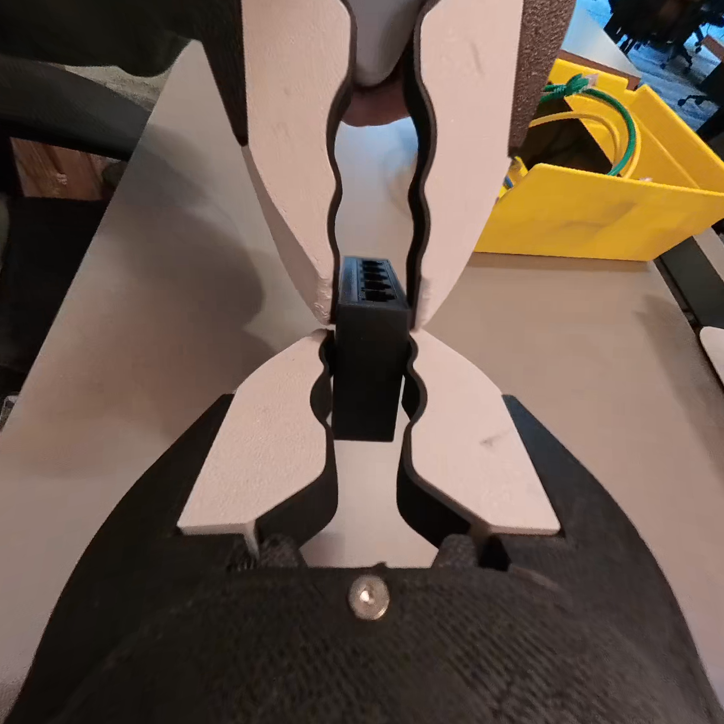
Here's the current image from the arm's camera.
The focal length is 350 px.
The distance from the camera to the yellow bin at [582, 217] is 0.315 meters.
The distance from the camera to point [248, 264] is 0.271 meters.
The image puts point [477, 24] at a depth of 0.085 meters.
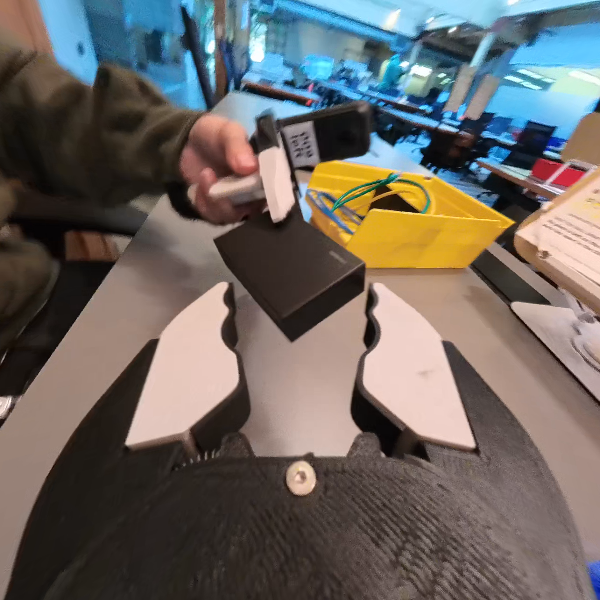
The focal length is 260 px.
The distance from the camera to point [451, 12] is 4.686 meters.
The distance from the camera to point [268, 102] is 1.396 meters.
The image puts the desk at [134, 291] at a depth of 0.284 meters.
